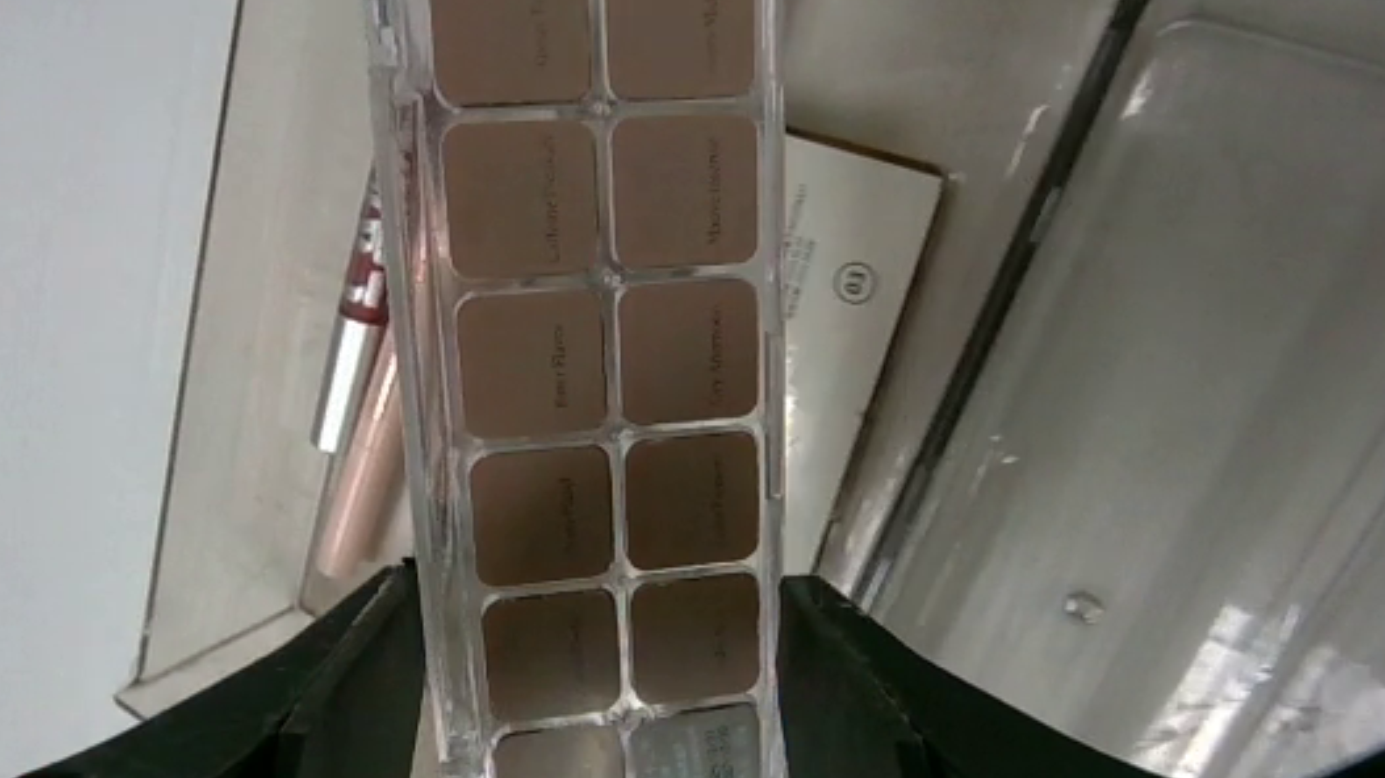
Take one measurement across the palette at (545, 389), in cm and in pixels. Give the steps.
Real span ≈ 5.2 cm
Opposite edges: (402, 392), (780, 386)
Span in the image = √((780 - 402)² + (392 - 386)²) = 378 px
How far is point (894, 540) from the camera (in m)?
0.224
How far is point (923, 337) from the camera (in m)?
0.217
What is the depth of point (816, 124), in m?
0.217
